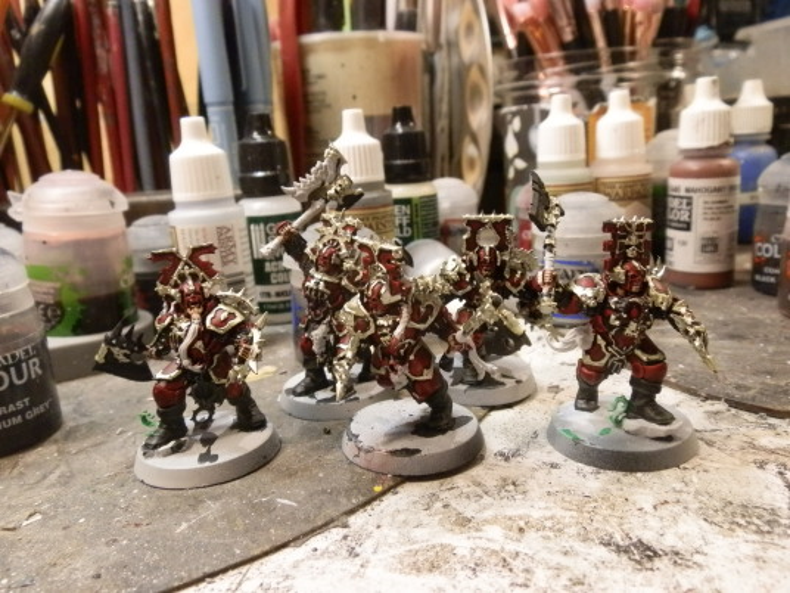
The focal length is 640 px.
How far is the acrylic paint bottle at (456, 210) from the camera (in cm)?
31.6
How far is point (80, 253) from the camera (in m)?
0.20
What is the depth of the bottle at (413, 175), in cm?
25.5
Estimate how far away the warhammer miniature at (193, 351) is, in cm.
14.0
